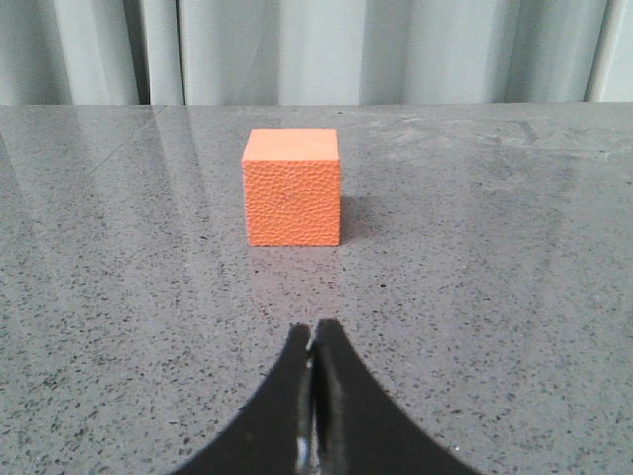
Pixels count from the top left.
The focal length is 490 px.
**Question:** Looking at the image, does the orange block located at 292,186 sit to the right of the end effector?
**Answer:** Nope

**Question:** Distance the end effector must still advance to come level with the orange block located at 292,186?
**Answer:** 18.7 cm

